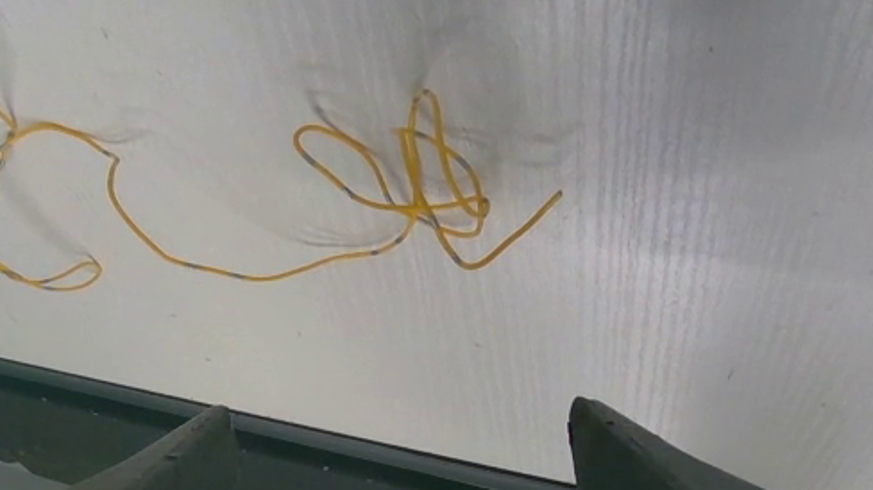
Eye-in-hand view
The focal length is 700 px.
measured depth of the small orange knot located at [417, 190]:
194 mm
the small orange knot located at [417, 190] lateral position vs fingertips:
3 mm right
